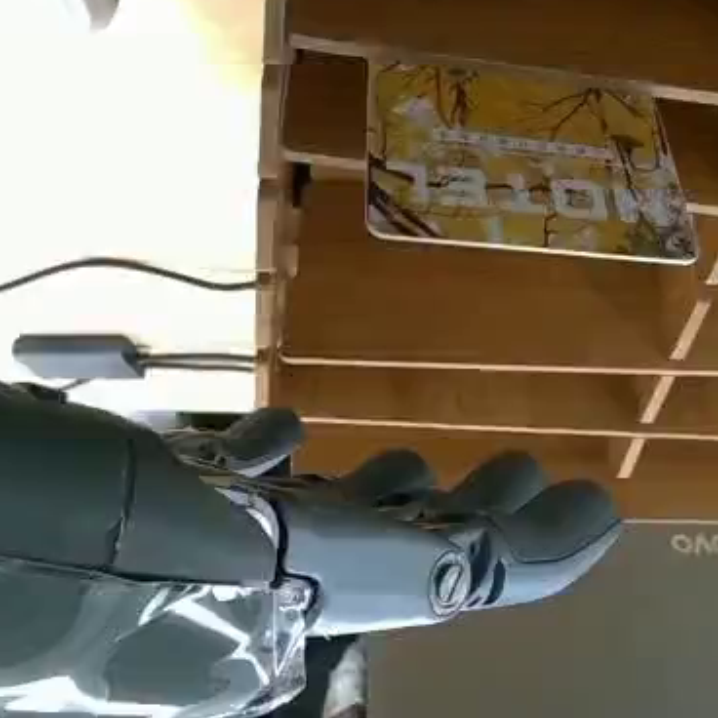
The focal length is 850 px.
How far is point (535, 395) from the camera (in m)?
0.227
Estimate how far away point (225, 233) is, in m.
0.397
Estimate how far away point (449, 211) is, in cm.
13.1
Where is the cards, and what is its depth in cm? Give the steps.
Position in the image: (529, 157)
Edges: (367, 145), (676, 172)
Span in pixels = √((676 - 367)² + (172 - 145)²) = 310 px
Real span ≈ 5.3 cm
Distance from the camera = focal length · real span / span in pixels = 850 · 5.3 / 310 = 14.5 cm
